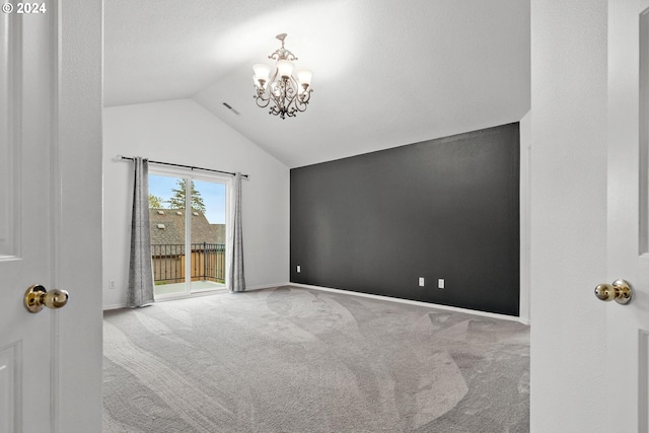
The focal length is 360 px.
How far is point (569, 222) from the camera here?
1.32 metres

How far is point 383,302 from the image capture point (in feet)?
18.1

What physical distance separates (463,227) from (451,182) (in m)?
0.67

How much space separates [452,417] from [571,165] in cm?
158

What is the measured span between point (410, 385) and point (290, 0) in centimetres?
339

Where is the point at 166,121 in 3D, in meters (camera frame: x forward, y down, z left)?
(5.70, -1.51, 2.50)

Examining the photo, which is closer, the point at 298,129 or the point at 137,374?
the point at 137,374

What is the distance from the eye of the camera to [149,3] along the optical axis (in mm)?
2785

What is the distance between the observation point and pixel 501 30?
132 inches

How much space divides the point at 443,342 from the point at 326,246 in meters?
3.44

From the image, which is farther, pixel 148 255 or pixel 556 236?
pixel 148 255

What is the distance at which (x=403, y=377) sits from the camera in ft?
8.78

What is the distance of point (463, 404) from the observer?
226cm

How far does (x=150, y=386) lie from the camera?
2.53m

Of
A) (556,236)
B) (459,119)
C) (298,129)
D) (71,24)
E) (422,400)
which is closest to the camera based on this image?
(71,24)

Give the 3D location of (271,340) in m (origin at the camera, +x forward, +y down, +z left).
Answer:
(3.62, 1.25, 0.54)

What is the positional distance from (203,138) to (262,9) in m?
3.23

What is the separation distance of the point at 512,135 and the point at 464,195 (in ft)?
3.12

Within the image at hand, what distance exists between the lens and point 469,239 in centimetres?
489

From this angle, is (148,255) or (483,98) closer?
(483,98)

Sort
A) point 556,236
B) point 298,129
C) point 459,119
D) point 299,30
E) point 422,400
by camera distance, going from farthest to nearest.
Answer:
1. point 298,129
2. point 459,119
3. point 299,30
4. point 422,400
5. point 556,236

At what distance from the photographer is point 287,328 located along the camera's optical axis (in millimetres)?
4090

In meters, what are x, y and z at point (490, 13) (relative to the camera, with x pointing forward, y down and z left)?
(3.20, -1.80, -1.47)
